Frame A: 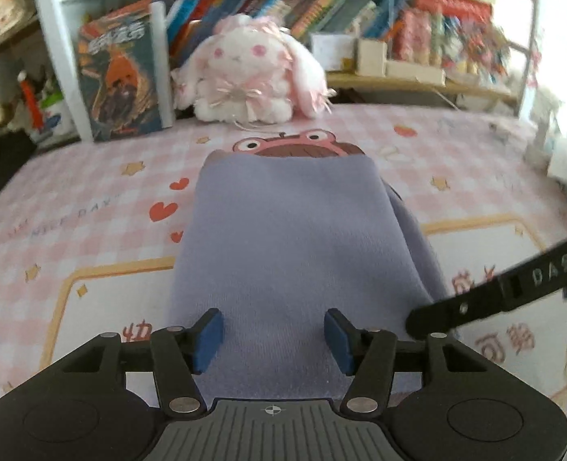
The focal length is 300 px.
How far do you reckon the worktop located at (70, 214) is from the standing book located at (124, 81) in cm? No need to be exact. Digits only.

24

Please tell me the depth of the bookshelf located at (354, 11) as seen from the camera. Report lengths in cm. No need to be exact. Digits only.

45

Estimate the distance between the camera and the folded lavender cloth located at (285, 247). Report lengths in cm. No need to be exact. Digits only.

19

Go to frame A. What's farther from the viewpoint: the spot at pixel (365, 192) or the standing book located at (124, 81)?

standing book located at (124, 81)

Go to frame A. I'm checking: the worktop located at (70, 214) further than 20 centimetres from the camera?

Yes.

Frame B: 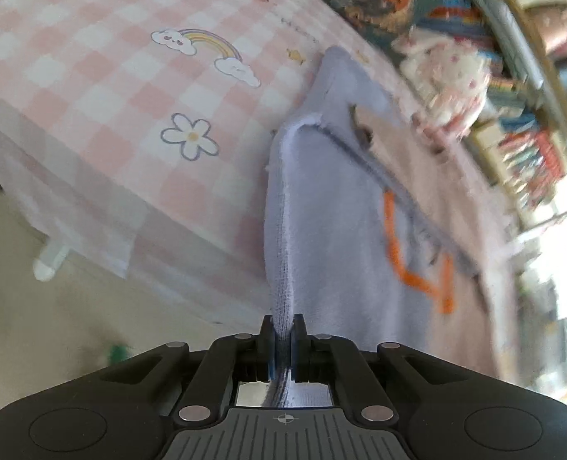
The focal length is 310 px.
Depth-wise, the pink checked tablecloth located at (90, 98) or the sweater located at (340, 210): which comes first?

pink checked tablecloth

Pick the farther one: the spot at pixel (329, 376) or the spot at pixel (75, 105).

spot at pixel (75, 105)

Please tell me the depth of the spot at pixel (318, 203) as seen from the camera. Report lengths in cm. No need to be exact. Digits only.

22

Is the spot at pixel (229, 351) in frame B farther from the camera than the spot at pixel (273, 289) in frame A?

No.

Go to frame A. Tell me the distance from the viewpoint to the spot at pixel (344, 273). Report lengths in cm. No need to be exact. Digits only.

17

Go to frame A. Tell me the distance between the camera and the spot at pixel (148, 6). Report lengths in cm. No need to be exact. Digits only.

33

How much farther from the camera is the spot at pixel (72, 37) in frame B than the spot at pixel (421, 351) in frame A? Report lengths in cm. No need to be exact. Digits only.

7

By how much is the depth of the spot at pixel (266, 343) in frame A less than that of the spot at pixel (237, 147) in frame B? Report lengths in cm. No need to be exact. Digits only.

7

